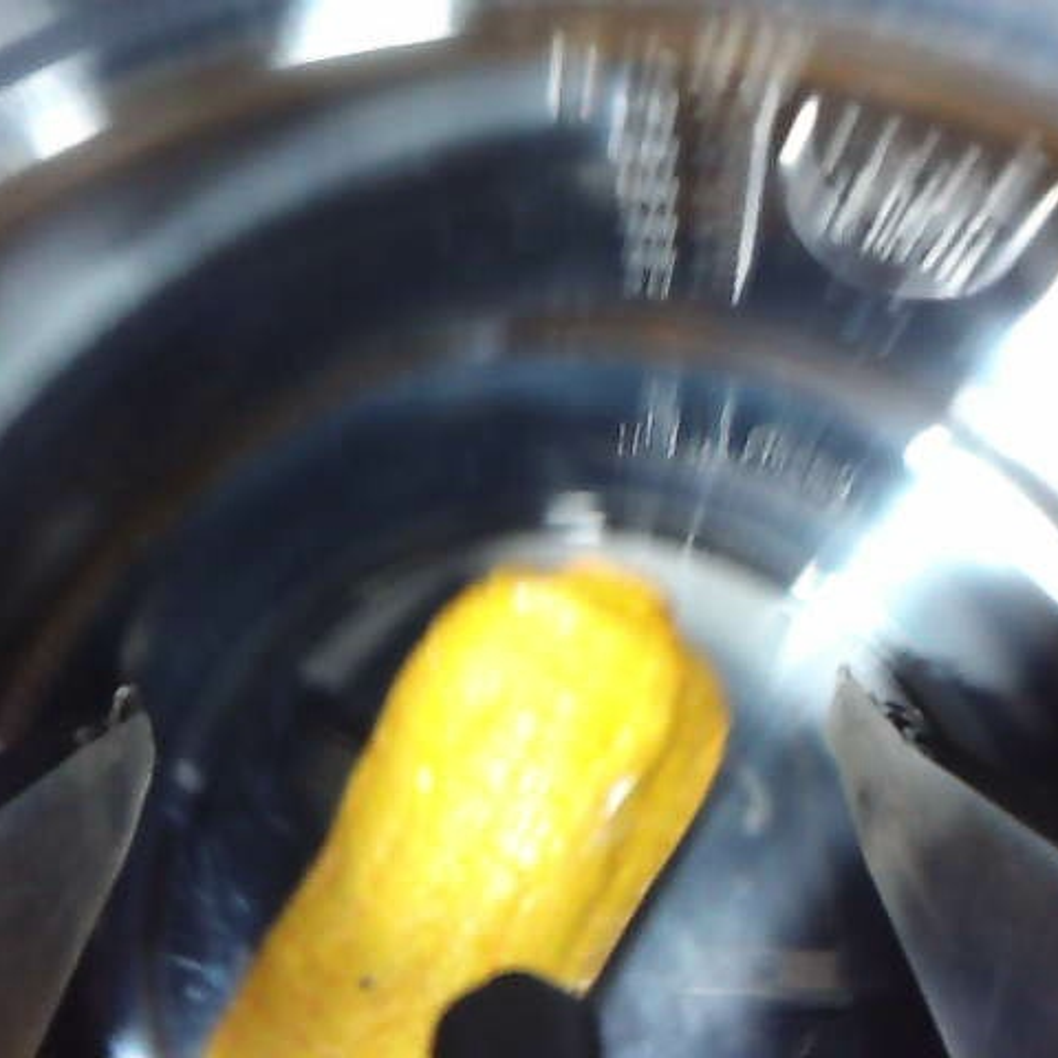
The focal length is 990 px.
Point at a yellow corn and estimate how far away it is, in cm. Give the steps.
Position in the image: (525, 792)
Endpoints: (349, 780), (627, 924)
Span in pixels = √((627 - 349)² + (924 - 780)²) = 313 px
Actual span ≈ 3.9 cm
Distance = focal length · actual span / span in pixels = 990 · 3.9 / 313 = 12.3 cm
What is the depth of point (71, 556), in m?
0.15
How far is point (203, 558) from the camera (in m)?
0.16
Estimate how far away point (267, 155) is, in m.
0.12
